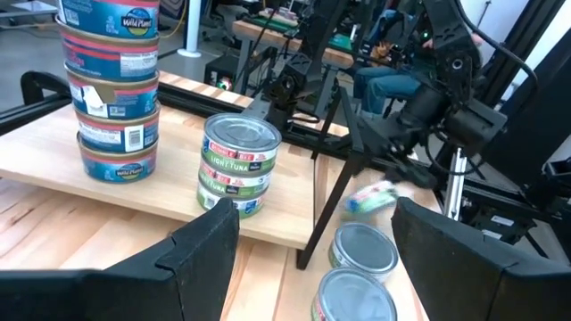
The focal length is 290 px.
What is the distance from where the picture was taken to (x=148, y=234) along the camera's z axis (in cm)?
35.1

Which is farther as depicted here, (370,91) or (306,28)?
(370,91)

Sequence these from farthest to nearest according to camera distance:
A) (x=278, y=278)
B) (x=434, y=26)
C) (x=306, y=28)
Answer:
(x=306, y=28), (x=434, y=26), (x=278, y=278)

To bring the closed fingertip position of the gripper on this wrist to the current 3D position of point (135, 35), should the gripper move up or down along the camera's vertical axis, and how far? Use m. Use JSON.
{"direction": "up", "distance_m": 0.135}

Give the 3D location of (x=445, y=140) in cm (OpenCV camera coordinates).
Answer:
(24.5, -3.5, 44.6)

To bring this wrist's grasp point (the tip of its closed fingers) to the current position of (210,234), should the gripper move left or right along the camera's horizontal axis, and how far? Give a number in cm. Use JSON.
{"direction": "left", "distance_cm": 3.1}

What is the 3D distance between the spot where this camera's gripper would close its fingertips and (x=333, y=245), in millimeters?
294

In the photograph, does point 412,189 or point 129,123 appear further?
point 412,189

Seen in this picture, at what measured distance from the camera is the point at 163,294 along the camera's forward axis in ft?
0.18

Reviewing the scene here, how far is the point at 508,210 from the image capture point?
626 millimetres

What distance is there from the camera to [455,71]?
40.3 centimetres

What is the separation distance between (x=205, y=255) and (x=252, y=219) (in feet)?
0.90

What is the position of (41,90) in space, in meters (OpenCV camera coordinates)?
(-0.454, -0.134, 0.526)

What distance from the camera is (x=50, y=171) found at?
32.4cm

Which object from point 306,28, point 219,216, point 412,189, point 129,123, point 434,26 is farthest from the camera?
point 412,189

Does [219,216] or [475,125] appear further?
[475,125]

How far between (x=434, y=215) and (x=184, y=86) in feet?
2.48

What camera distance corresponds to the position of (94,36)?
0.25 m

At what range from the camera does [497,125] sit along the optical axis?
40.4 centimetres

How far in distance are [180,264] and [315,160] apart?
0.54m

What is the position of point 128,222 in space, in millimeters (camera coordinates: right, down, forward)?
(-199, 74, 359)

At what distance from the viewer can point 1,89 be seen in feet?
6.57

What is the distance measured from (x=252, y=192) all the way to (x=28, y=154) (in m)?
0.27

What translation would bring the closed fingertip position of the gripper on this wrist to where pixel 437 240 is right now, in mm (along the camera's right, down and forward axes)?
(30, 2, -32)

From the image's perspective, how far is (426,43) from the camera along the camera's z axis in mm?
443

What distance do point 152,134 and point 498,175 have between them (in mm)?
3425

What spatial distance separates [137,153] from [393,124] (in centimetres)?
37.4
